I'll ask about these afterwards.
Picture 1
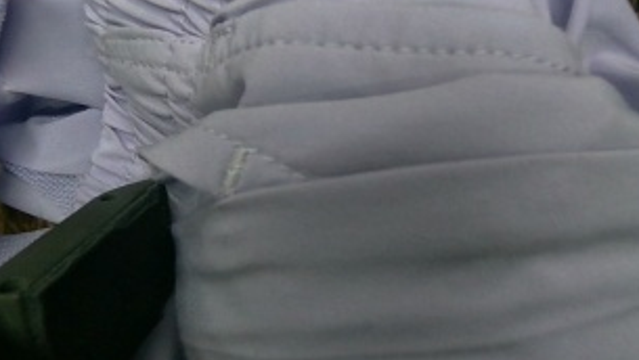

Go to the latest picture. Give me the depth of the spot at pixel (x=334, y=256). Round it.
7 cm.
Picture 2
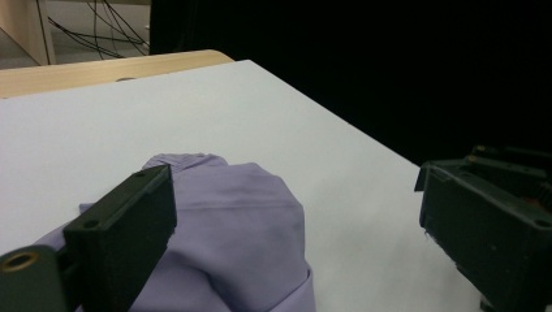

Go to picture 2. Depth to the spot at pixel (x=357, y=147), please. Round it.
45 cm.
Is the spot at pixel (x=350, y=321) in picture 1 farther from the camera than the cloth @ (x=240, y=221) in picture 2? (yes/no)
No.
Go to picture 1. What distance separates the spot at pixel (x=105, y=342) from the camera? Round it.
7 cm.
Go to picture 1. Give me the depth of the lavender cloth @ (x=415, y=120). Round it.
7 cm.
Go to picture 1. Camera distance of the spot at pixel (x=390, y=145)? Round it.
7 cm.
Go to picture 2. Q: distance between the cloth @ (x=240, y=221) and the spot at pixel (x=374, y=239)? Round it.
21 cm.
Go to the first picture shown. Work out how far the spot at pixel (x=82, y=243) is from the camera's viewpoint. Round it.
7 cm.
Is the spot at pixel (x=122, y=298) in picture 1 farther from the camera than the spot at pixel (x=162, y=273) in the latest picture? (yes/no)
No.
